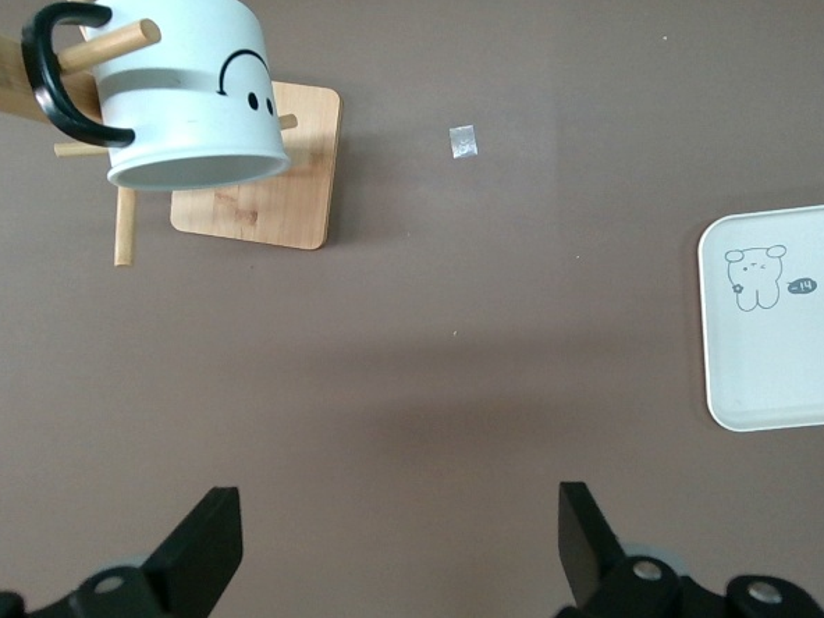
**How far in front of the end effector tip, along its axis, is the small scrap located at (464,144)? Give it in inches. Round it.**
Around 15in to go.

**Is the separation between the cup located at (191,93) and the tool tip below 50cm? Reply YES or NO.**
YES

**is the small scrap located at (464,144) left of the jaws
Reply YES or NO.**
NO

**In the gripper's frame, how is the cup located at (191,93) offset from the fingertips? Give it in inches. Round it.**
Shift 4in left, 6in up and 4in forward.

